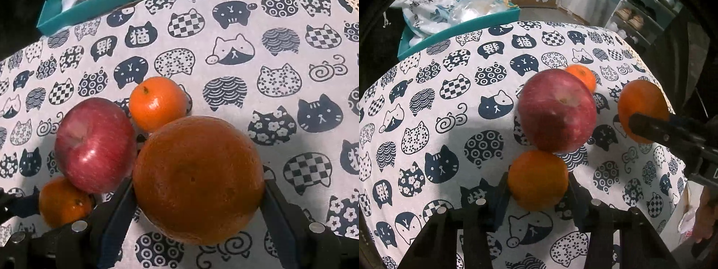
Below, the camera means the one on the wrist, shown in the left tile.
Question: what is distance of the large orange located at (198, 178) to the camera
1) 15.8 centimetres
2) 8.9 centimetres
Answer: 2)

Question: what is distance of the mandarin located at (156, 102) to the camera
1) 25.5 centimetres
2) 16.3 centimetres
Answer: 2)

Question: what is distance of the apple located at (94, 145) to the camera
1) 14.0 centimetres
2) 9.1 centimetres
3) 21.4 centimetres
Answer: 1)

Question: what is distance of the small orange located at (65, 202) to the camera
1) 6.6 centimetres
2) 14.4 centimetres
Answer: 2)

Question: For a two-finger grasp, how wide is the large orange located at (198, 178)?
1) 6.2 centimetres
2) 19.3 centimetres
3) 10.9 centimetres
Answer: 1)

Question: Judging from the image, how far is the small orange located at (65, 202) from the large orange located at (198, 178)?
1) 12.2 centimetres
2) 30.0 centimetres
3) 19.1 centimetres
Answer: 1)

